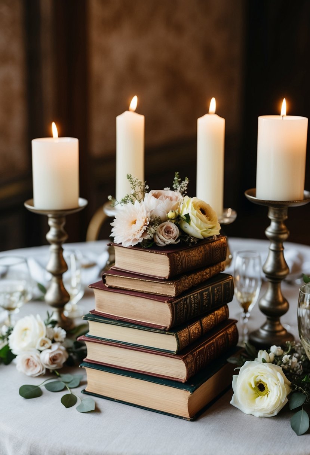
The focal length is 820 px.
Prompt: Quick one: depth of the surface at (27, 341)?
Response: About 1.25 m.

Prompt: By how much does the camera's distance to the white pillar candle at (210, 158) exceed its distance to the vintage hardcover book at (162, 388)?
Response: About 0.26 m.

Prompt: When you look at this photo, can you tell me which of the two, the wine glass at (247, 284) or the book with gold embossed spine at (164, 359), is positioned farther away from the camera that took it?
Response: The wine glass.

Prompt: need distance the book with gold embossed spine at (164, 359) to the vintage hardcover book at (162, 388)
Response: About 0.04 m.

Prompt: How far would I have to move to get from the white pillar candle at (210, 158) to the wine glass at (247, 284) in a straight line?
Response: About 0.22 m.

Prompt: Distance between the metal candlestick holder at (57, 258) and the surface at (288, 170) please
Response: About 0.41 m.

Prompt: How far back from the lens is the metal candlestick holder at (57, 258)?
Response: About 1.38 m.

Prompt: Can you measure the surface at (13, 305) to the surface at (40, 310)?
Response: About 0.10 m.

